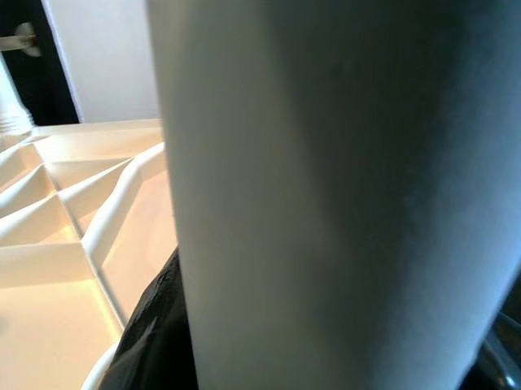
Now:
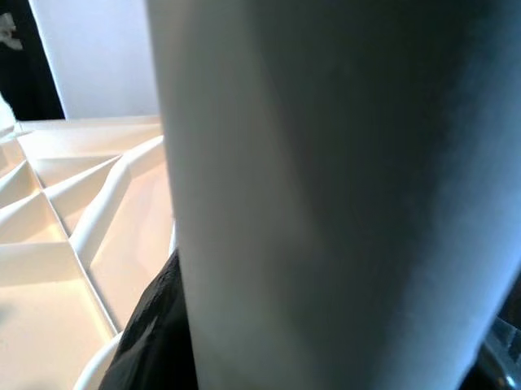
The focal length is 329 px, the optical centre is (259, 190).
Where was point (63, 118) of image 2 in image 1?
[78, 122]
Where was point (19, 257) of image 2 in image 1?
[33, 258]
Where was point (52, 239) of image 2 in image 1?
[66, 240]
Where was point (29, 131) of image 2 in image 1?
[46, 135]
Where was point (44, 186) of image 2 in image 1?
[59, 188]
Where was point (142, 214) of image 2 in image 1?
[153, 215]
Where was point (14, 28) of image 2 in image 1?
[34, 37]
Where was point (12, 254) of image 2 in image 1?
[27, 255]
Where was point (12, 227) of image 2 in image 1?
[27, 228]
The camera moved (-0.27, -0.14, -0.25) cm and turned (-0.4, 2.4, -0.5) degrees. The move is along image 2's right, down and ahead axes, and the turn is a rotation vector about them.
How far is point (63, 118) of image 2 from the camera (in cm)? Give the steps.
Same point in image 1: (78, 122)
Lens distortion: small
Without the rotation = (78, 122) rotated by (0.4, -2.4, 0.5) degrees = (60, 116)
Disparity in x = 60 - 63 = -3 px, too small to triangulate
Depth by eye ~ 60.5 cm
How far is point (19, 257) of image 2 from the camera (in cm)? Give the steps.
Same point in image 1: (33, 258)
Lens distortion: small
Without the rotation = (33, 258) rotated by (0.4, -2.4, 0.5) degrees = (12, 256)
Disparity in x = 12 - 19 = -7 px, too small to triangulate
Depth by eye ~ 20.7 cm
